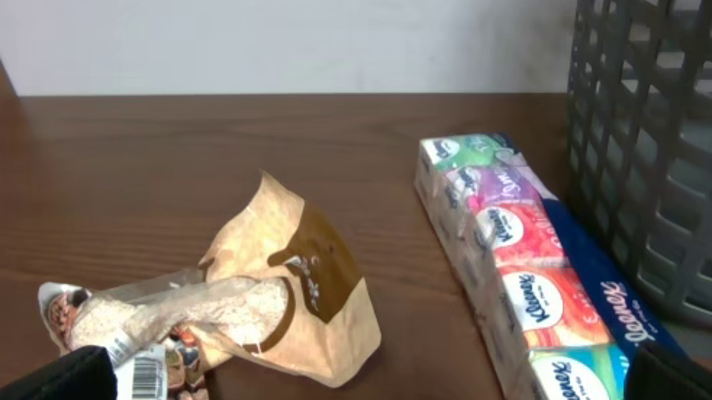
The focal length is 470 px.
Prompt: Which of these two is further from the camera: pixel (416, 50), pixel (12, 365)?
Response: Pixel (416, 50)

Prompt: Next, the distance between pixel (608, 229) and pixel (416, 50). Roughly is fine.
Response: 35cm

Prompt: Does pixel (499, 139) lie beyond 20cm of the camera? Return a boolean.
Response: True

